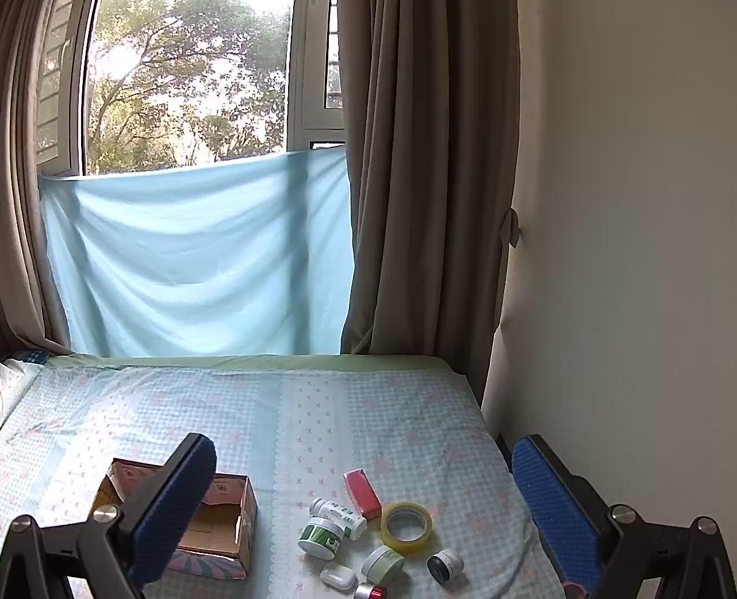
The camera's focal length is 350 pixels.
How far away does the tape roll @ column 407, row 526 sit from the point where this was shot?
Approximately 55.8 cm.
distance camera the open cardboard box @ column 223, row 510
Approximately 55.6 cm.
Check if the red-capped jar @ column 370, row 598 is closer to camera than the red box @ column 362, row 493. Reply YES or NO.
YES.
